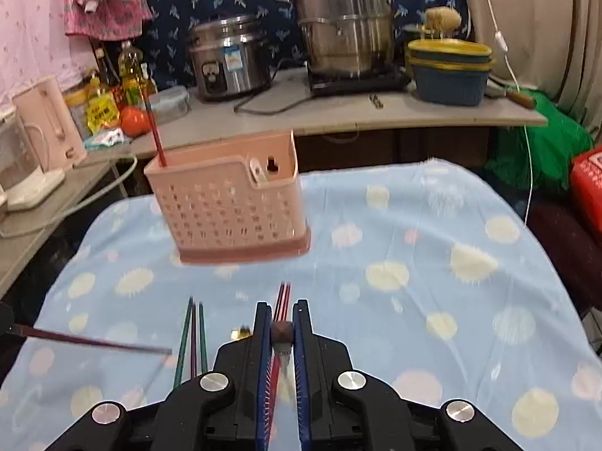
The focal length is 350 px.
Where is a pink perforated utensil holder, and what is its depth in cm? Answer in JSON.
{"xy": [223, 216], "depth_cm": 42.9}
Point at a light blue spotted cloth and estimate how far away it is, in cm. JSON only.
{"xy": [442, 297], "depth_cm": 34.6}
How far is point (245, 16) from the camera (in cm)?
91.7
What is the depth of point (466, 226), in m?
0.420
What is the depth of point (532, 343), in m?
0.266
